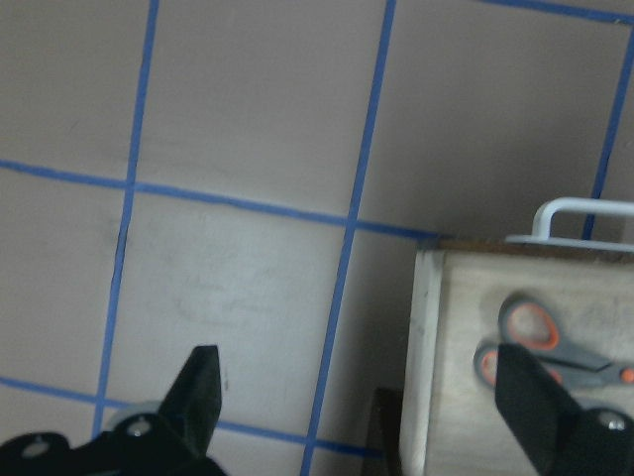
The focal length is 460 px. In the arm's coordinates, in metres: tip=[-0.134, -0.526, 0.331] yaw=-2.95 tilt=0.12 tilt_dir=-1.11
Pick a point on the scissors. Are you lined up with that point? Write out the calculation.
Scissors: at (527, 324)
Going straight down, the gripper lands at: (353, 244)
Error right in the image: about 0.137 m
Error up in the image: about -0.053 m
Image right, in the arm's axes = (cos(yaw), sin(yaw)) = (cos(-2.95), sin(-2.95)) = (-0.982, -0.190)
Image up, in the arm's axes = (-sin(yaw), cos(yaw)) = (0.190, -0.982)
Move = error right * image right + error up * image up = 0.137 * (-0.982, -0.190) + (-0.053) * (0.190, -0.982) = (-0.145, 0.026) m
New position = tip + move = (-0.134, -0.526) + (-0.145, 0.026) = (-0.279, -0.500) m
Length of the move = sqrt((-0.145)^2 + 0.026^2) = 0.147 m
Lined up (within 0.02 m)? 0.147 >= 0.02, so no
